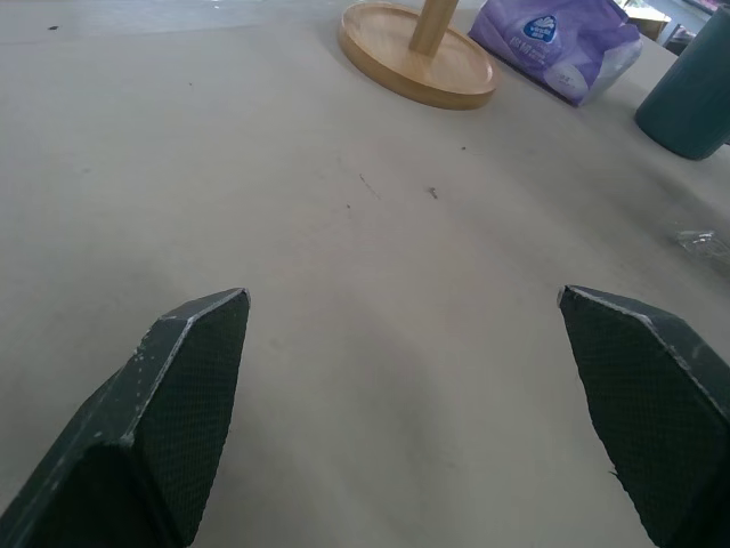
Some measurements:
From the camera's point of view, which is nearer: point x=276, y=37 or point x=81, y=283? Format: JSON -> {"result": "point x=81, y=283"}
How far apart are point x=424, y=367 and point x=276, y=37 in real space, point to point? (Unit: cm) Format: JSON -> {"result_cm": 24.0}
Tell me which of point x=499, y=427 and point x=175, y=81 sits nearer to the lens. Format: JSON -> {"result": "point x=499, y=427"}
What distance is there between point x=81, y=283 and point x=292, y=70? (Unit: cm) Format: JSON -> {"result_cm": 18.6}
am i right that point x=670, y=106 is further from camera than point x=292, y=70
Format: JSON -> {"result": true}
